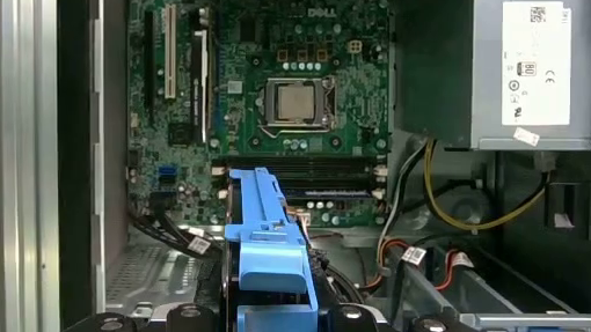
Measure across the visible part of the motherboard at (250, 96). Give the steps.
Physical size ≈ 24.3 cm
Edges: (129, 96), (388, 96)
Size in pixels = 388 - 129 = 259 px
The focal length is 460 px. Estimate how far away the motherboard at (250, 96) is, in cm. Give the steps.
Distance = focal length * physical size / size in pixels = 460 * 24.3 / 259 = 43.2 cm
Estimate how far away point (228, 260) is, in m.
0.14
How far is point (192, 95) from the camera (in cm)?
36.1
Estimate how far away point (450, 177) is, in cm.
43.9
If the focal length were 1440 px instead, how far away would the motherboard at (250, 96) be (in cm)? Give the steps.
Distance = focal length * physical size / size in pixels = 1440 * 24.3 / 259 = 135.1 cm
